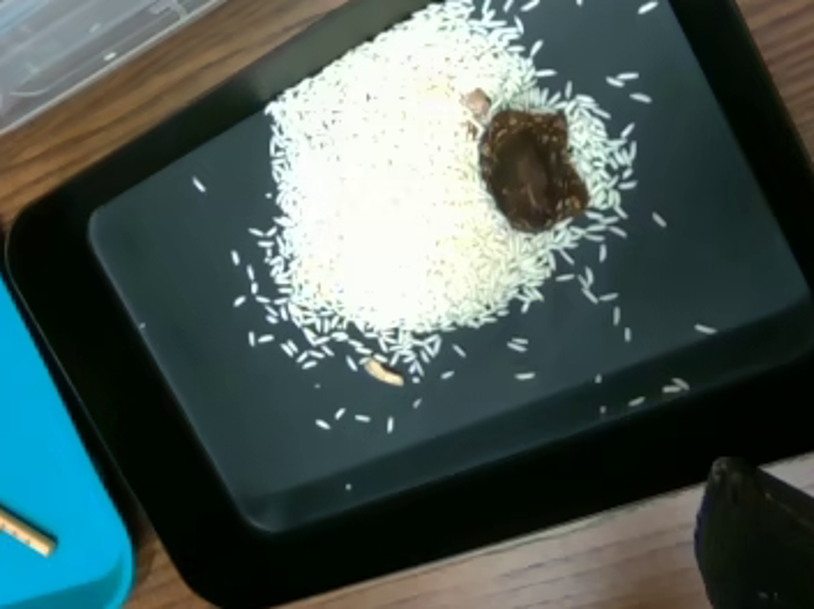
The range from the camera to the black tray seen at column 294, row 510 is three hundred thirty-two millimetres.
In the plane perpendicular to the gripper's axis, the tool must move to align with the black tray seen at column 294, row 510 by twenty millimetres left and one hundred eighty-three millimetres down.
